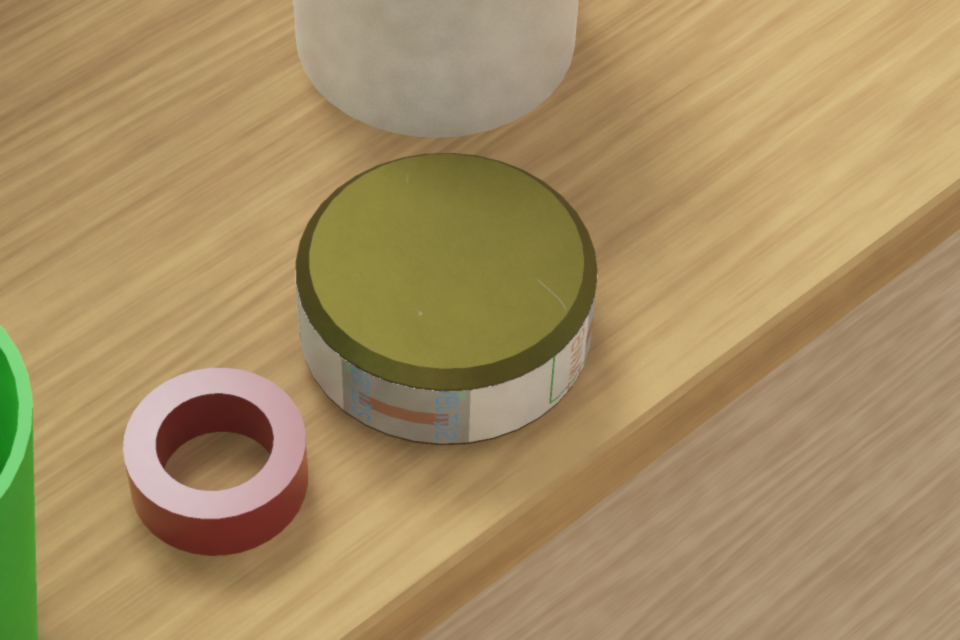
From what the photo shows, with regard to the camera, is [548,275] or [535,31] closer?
[548,275]

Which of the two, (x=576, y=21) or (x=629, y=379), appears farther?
(x=576, y=21)

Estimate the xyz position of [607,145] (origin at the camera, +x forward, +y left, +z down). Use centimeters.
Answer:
(68.8, -4.0, -5.5)

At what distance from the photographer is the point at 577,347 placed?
61.3cm

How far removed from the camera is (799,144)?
690 mm

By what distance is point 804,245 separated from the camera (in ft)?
2.18

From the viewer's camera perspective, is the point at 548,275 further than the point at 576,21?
No

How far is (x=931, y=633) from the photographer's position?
1.42 meters

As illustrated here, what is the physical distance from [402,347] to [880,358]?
1.00m

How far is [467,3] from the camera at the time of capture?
2.109 ft

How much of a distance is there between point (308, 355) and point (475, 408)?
54 millimetres

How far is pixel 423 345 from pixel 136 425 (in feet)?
0.27

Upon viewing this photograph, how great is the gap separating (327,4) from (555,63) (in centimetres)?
7.7

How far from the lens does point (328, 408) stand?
625mm

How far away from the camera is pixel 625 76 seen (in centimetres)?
70.6

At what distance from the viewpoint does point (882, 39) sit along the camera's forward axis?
719 mm

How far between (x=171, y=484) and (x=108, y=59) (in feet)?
0.59

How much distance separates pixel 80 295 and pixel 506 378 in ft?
0.45

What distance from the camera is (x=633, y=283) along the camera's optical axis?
65.5cm

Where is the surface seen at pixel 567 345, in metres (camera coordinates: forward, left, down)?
(0.604, -0.024, 0.007)

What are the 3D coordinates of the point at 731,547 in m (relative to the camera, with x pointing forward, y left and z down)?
(1.454, -0.167, 0.151)
